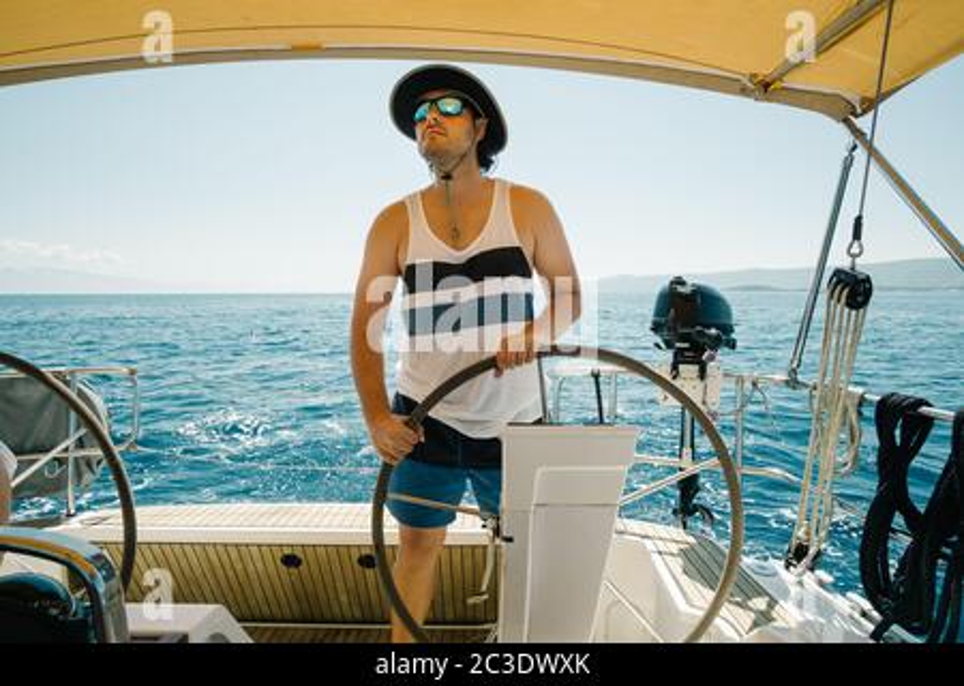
Operator: Distance between the black outboard motor located at x=690, y=350 and the man located at x=455, y=314 please
Tell me briefly.
Robot: Around 4.5 feet, point to point.
Operator: Judging from the image, how far is the sunglasses located at x=444, y=106 from point x=472, y=339? Tell me briefly.
Robot: My estimate is 1.9 feet.
Operator: Give the depth of the man relative to the camera. Tell me briefly.
Robot: 5.0 feet from the camera.
Operator: Is the camera closer to the sunglasses than to the black outboard motor located at x=690, y=350?
Robot: yes
Operator: I want to know how far point x=448, y=254 is from the camera. Tell me briefly.
Robot: 4.9 feet or so.
